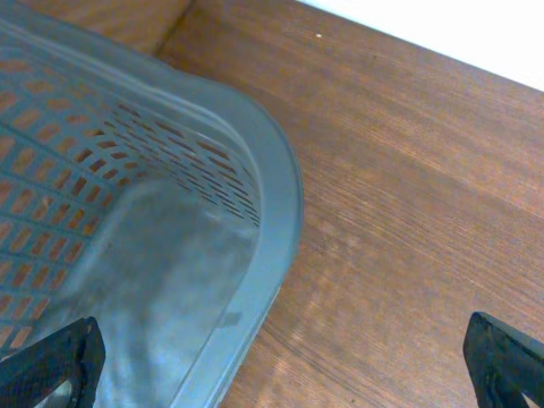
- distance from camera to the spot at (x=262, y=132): 17.0 cm
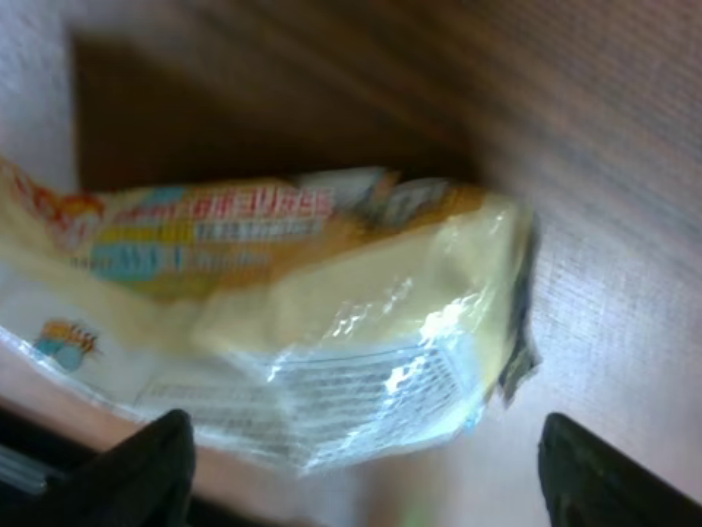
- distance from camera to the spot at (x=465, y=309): 11.8 cm
